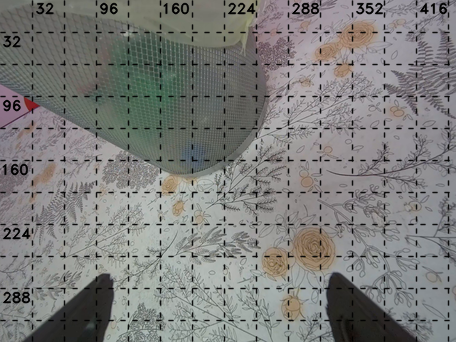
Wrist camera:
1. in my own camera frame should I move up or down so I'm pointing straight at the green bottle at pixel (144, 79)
up
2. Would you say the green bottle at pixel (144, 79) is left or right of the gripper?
left
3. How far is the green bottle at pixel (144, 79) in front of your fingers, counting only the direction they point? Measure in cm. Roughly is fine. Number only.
11
